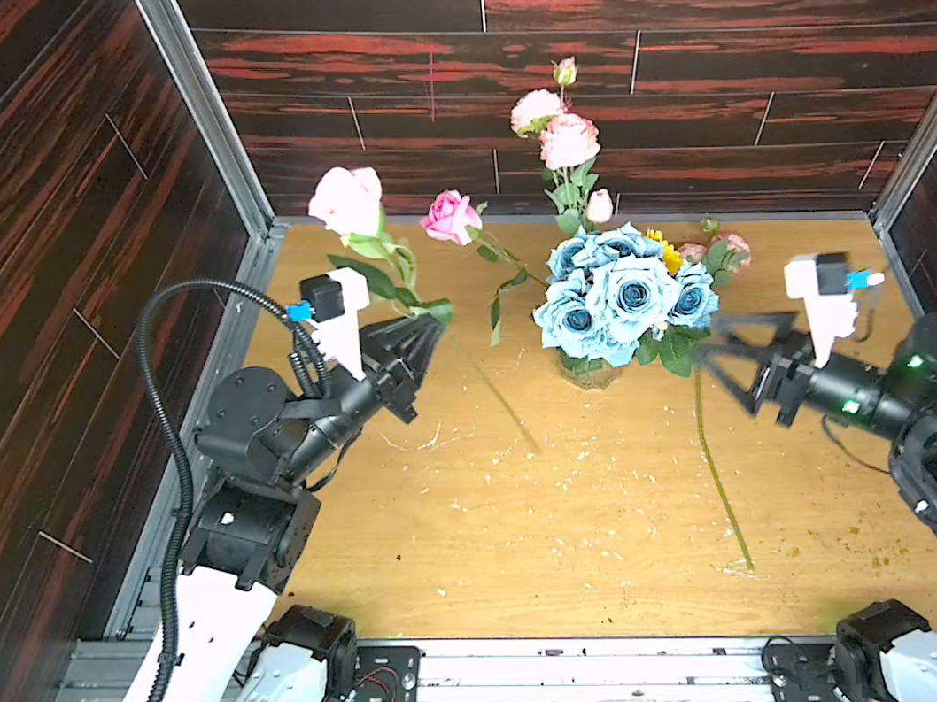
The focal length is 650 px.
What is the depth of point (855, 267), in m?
0.544
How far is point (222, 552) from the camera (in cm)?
49.0
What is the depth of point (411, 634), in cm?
79.2
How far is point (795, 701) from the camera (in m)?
0.734
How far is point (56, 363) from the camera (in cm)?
74.4
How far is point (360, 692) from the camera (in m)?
0.735
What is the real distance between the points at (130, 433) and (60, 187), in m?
0.340
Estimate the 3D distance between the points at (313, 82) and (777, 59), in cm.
71.6
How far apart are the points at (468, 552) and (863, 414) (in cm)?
53.8
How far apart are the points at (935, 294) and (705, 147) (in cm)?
46.5
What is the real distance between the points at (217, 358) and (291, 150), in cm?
37.5
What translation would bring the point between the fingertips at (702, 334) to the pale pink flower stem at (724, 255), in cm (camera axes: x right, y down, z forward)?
15.2, -9.4, 46.5
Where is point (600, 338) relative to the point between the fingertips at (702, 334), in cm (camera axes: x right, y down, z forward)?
-9.4, 0.8, 4.2
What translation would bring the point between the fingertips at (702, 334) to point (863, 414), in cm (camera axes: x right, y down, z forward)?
11.5, 6.1, -7.8
